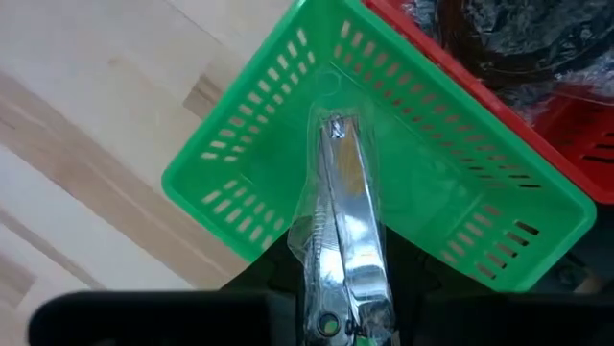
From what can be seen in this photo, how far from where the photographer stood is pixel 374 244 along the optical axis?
0.079 meters

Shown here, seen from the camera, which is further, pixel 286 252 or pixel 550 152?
pixel 550 152

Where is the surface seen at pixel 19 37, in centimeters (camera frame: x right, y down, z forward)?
(-17.6, -8.4, 18.9)

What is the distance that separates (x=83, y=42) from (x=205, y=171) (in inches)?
4.81

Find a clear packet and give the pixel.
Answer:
(344, 216)

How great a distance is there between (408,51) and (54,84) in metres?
0.208

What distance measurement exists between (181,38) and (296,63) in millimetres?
81

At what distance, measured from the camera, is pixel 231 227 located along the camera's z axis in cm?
14.2

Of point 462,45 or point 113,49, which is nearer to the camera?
point 462,45

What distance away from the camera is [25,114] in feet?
0.634

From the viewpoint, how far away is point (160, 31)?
0.605 ft

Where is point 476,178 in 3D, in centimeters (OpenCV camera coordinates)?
(9.5, 0.2, 17.6)

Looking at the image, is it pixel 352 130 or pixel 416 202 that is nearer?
pixel 352 130

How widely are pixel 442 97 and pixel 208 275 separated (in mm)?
169

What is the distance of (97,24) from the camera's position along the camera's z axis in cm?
18.6

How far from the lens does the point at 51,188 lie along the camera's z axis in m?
0.198

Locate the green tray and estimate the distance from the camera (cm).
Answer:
(289, 163), 18.6 cm

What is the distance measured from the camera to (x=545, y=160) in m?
0.126

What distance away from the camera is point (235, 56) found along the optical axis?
0.603ft
